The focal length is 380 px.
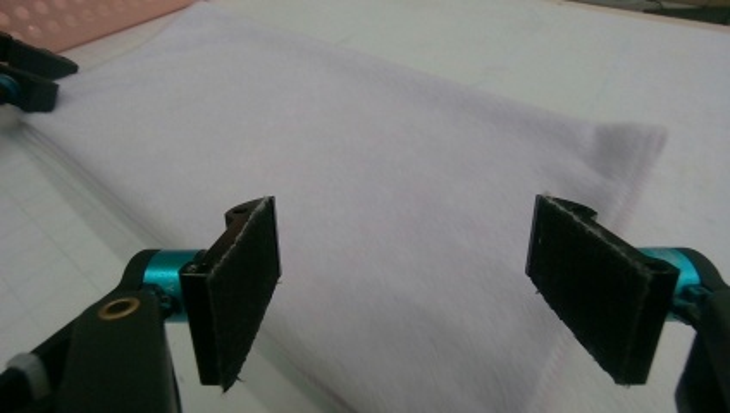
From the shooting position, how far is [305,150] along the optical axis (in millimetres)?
226

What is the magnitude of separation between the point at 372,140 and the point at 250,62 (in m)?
0.150

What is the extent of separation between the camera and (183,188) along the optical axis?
0.687 ft

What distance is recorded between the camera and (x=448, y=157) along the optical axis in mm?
215

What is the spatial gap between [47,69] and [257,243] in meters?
0.320

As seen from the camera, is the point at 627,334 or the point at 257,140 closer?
the point at 627,334

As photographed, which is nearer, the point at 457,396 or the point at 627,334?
the point at 627,334

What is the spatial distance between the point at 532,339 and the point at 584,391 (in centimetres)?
2.2

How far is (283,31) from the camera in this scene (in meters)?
0.350

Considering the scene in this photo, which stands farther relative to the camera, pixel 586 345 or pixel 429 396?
pixel 429 396

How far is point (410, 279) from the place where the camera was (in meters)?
0.162

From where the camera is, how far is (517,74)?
0.274m

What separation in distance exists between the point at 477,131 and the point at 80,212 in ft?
0.755

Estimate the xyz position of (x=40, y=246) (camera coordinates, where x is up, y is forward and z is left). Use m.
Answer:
(-0.020, 0.186, 0.162)

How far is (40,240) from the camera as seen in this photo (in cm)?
18.9

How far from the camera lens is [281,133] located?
0.240 metres

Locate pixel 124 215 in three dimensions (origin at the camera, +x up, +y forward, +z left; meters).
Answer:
(-0.005, 0.197, 0.127)

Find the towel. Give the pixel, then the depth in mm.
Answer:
(371, 145), 227 mm
